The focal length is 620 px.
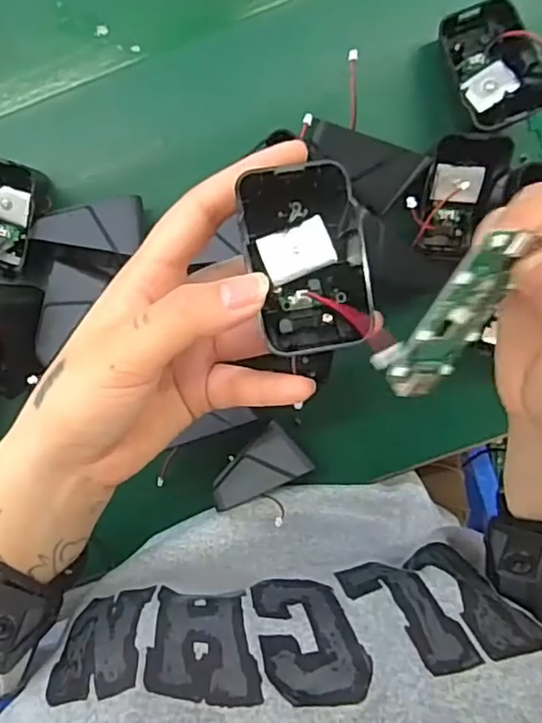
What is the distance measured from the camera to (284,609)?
0.268m

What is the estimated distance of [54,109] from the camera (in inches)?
14.74

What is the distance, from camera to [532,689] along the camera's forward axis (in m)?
0.231

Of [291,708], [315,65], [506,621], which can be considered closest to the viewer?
[291,708]

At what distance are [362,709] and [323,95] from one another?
0.333m

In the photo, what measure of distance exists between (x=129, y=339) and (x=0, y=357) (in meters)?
0.162

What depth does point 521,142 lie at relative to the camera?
40.4 centimetres

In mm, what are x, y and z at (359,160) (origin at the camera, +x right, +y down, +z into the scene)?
(46, -110, 357)

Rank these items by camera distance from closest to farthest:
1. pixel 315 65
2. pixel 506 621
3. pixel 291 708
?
pixel 291 708 → pixel 506 621 → pixel 315 65

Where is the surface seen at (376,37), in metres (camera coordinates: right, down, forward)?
(0.060, -0.194, 0.394)

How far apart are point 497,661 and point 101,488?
17.1 cm

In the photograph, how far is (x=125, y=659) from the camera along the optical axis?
9.35 inches

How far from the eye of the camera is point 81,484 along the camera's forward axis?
252 millimetres

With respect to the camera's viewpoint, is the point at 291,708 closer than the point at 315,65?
Yes

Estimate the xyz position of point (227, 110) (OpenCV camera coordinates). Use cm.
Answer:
(-3.0, -15.3, 38.8)

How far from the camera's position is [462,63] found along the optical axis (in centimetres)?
38.0

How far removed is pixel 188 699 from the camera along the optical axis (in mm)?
222

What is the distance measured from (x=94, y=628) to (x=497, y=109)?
1.140 feet

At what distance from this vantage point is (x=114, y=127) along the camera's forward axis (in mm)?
381

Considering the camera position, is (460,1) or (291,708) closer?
(291,708)

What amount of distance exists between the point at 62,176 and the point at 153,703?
0.986 ft

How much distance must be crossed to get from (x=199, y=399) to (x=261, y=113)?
0.208 metres
